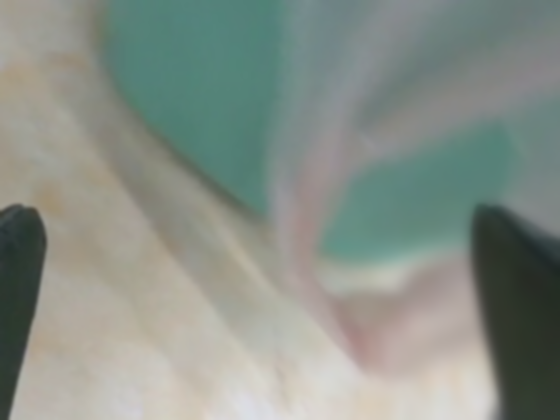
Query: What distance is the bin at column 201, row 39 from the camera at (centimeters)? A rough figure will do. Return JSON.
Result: {"result_cm": 27}
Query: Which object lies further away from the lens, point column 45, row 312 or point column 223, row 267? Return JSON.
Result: {"result": "point column 223, row 267"}
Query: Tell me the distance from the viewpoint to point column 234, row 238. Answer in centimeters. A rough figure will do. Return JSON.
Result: {"result_cm": 33}
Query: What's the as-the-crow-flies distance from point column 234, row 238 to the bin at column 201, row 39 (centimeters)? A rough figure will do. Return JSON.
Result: {"result_cm": 9}
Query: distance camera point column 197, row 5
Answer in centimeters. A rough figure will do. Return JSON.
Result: {"result_cm": 27}
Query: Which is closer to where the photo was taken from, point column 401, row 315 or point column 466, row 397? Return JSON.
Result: {"result": "point column 401, row 315"}
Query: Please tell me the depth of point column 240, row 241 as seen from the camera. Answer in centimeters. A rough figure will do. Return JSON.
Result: {"result_cm": 33}
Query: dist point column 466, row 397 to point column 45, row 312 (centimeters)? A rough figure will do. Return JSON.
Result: {"result_cm": 21}
